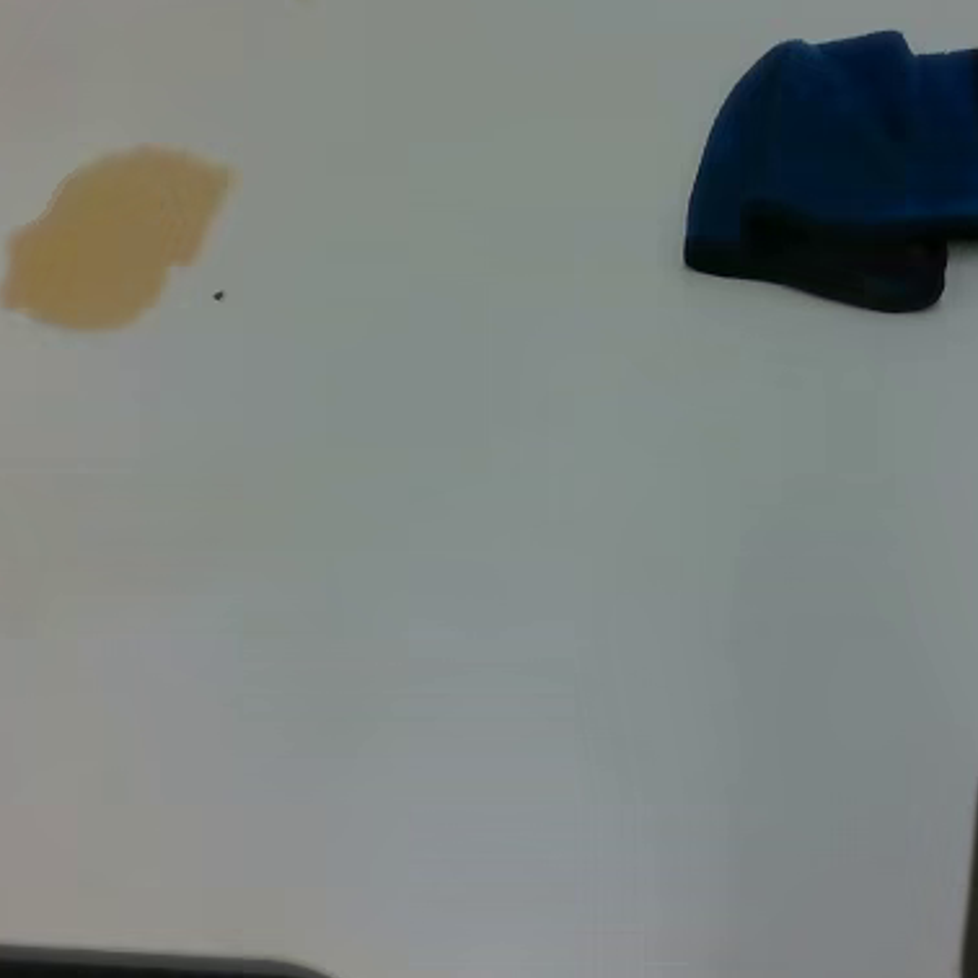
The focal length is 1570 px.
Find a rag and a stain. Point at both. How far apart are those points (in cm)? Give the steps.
Rag: at (847, 174), depth ≈ 60.8 cm
Stain: at (115, 239), depth ≈ 62.3 cm
Gap across the image ≈ 28.7 cm
Depth gap = 62.3 − 60.8 = 1.5 cm
Total distance = √(gap across the image² + depth gap²) = √(28.7² + 1.5²) = 28.7 cm
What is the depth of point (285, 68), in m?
0.670
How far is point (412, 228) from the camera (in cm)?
62.1
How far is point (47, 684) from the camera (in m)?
0.521
